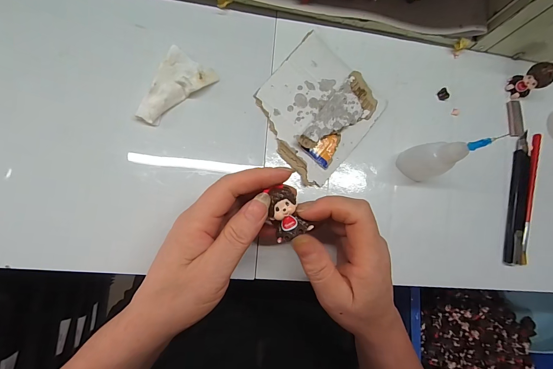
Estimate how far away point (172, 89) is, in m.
0.247
